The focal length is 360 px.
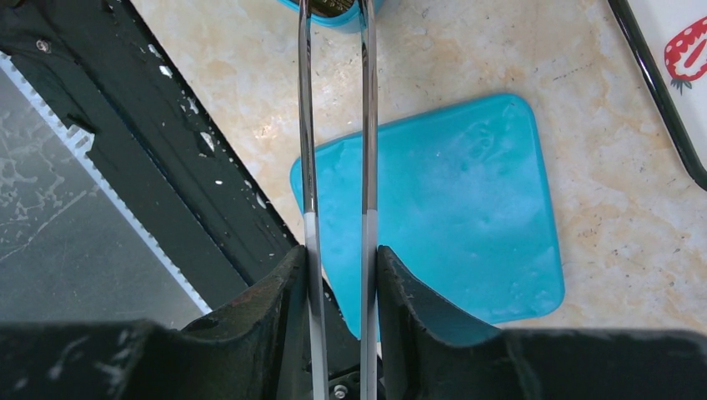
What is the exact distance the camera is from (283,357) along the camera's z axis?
8.1 cm

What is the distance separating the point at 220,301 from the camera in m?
0.35

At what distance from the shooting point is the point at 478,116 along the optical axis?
24.9 cm

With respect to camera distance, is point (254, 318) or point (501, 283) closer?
point (254, 318)

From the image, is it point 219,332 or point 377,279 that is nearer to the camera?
point 219,332

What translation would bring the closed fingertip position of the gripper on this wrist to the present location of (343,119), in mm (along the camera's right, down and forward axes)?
(-4, -83, 124)

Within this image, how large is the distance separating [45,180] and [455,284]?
1.251ft

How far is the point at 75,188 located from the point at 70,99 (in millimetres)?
82

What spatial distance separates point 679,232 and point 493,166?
14.7 centimetres

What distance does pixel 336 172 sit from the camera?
0.28 m

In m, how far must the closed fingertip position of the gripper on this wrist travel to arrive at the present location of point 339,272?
0.17

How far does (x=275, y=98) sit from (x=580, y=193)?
9.41 inches

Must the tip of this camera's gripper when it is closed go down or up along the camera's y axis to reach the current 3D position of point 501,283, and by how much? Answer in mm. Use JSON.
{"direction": "down", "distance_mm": 45}

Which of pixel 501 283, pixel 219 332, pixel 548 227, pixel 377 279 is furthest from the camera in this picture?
pixel 501 283

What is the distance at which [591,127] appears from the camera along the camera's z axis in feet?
0.81

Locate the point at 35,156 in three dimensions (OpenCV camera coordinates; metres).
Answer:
(-0.288, -0.042, 0.322)

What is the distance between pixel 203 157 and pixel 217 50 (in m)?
0.09

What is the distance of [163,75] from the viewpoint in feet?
0.92

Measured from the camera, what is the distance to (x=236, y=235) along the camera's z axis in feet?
1.06

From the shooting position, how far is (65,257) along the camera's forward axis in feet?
1.17

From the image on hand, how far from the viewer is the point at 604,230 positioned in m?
0.27

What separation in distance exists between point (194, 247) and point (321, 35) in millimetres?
216

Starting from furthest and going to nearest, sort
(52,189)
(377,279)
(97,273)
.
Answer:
(97,273)
(52,189)
(377,279)

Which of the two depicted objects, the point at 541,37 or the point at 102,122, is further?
the point at 102,122

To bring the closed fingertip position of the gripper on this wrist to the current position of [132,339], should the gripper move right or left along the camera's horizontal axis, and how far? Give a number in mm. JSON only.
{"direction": "left", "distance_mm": 16}

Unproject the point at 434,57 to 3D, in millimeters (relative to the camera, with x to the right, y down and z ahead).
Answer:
(56, -100, 247)

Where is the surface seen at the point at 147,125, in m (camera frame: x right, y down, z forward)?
(-0.172, -0.064, 0.298)
